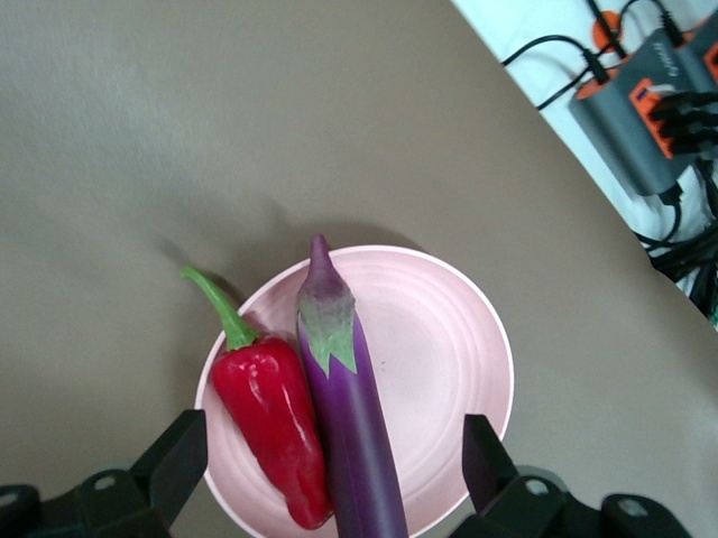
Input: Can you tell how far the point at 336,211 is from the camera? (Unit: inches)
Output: 10.3
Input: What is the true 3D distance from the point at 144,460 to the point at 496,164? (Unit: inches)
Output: 10.1
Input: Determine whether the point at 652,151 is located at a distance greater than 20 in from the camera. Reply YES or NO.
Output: NO
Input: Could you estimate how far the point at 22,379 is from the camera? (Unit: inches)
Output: 9.0
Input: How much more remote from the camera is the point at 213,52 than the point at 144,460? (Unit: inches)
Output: 4.4
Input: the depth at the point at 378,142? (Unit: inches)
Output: 10.3
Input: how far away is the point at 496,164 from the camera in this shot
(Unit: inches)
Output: 11.3
